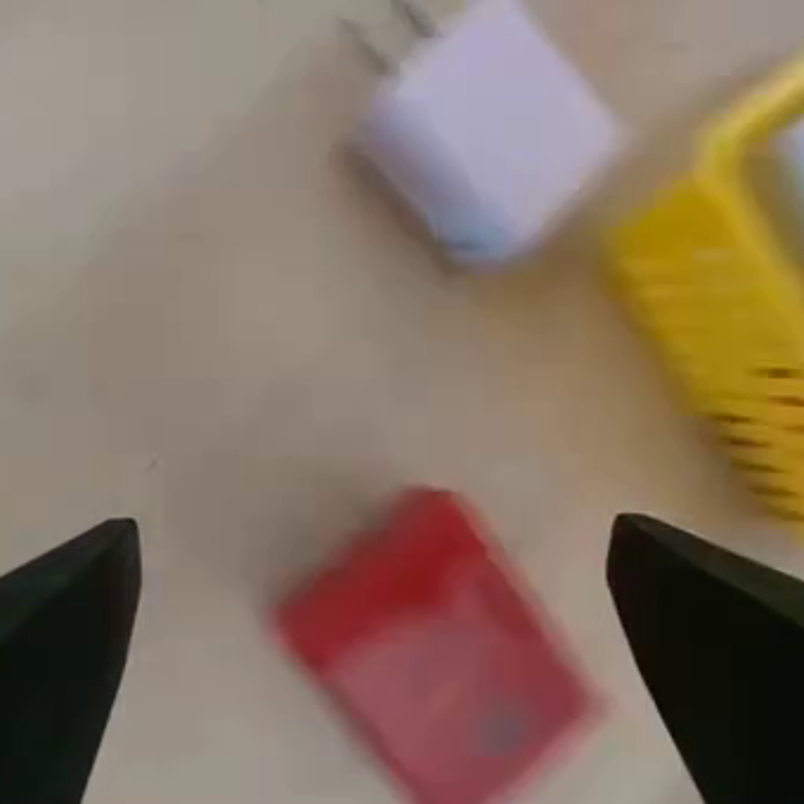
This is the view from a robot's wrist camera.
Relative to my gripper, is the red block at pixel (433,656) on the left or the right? right
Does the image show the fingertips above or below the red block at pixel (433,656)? above
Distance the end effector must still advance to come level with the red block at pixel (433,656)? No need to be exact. approximately 3cm
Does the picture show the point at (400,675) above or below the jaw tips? below
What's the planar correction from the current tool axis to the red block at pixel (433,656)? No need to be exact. right: 1cm, then down: 4cm
